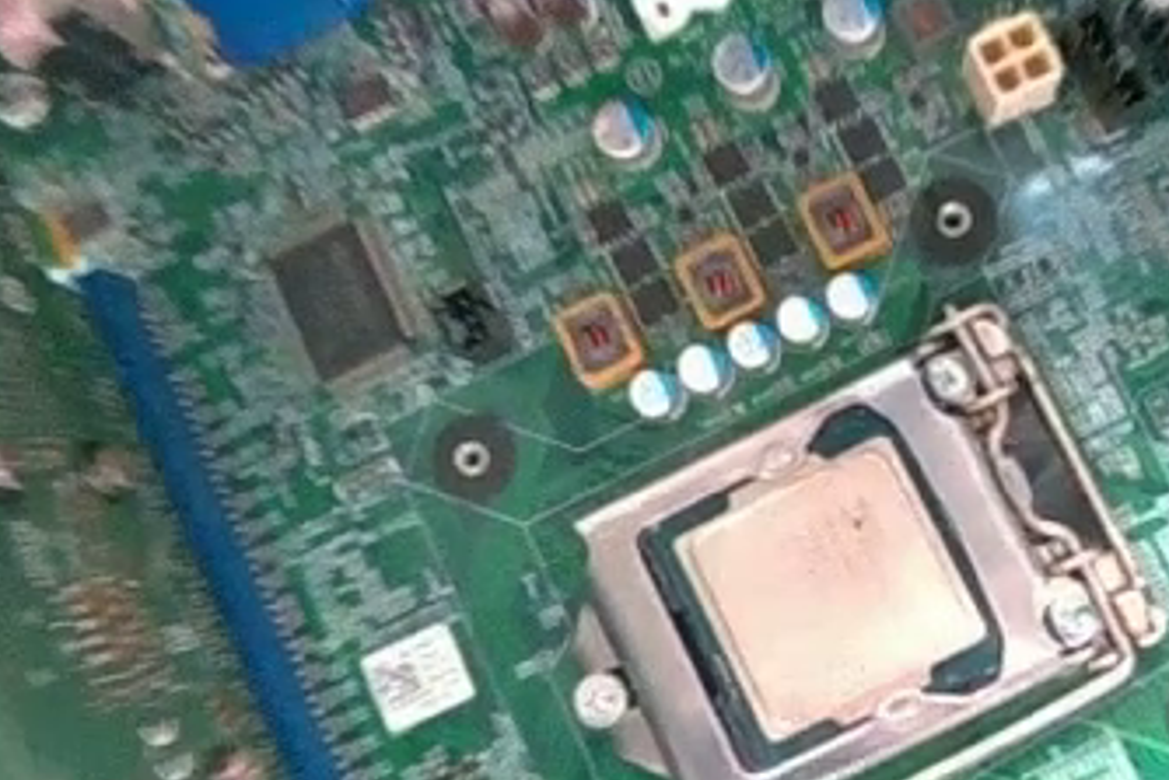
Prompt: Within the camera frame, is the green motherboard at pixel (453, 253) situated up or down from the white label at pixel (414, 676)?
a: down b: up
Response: b

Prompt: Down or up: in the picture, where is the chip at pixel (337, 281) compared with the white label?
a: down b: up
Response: b

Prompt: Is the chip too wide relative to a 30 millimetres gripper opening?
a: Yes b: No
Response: b

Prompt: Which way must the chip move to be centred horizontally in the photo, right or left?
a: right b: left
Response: a

